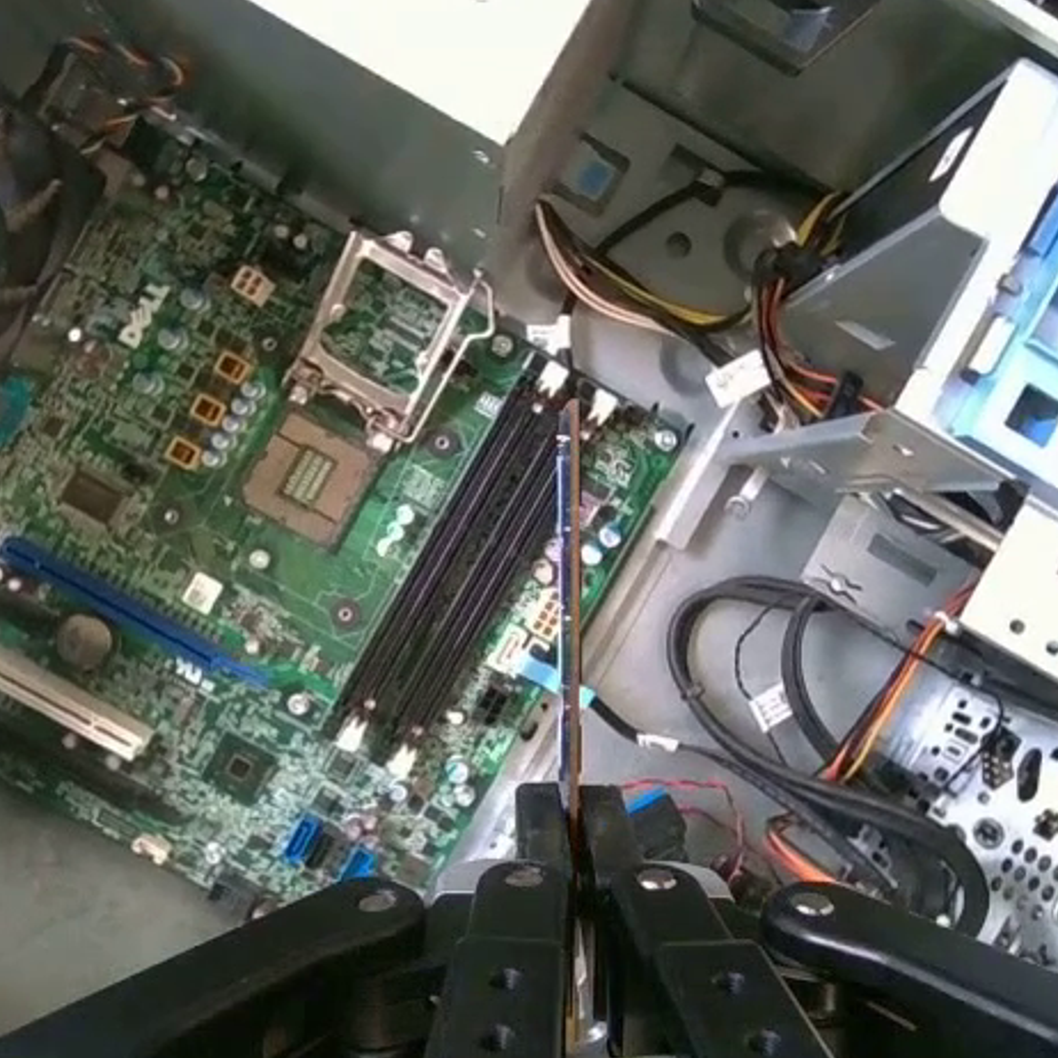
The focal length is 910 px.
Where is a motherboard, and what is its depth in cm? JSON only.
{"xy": [227, 603], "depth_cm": 34.6}
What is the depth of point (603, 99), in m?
0.353
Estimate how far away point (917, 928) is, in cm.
10.3
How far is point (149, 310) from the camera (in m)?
0.339
